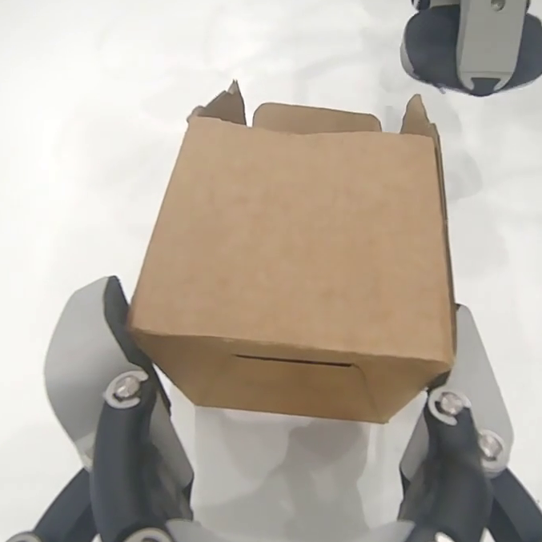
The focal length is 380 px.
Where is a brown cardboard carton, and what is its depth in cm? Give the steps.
Pixel: (295, 284)
Edges: (150, 242), (449, 263)
Span in the image = √((449 - 150)² + (263 - 242)²) = 300 px
Real span ≈ 7.8 cm
Distance from the camera = focal length · real span / span in the image = 380 · 7.8 / 300 = 9.9 cm
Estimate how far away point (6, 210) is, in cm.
21.2
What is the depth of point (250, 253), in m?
0.099
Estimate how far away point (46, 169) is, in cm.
22.7
